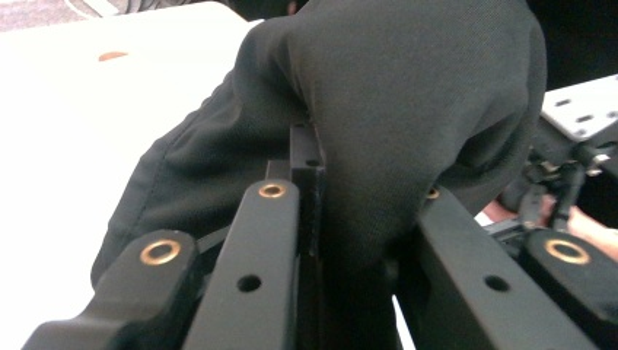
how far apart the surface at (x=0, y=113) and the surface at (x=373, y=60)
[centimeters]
32.5cm

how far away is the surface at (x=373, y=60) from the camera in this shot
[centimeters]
8.0cm

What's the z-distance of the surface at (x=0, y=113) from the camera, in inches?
10.2in

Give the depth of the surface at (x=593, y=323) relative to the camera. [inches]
2.0in

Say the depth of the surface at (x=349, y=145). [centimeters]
7.8cm

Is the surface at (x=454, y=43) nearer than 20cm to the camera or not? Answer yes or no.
yes

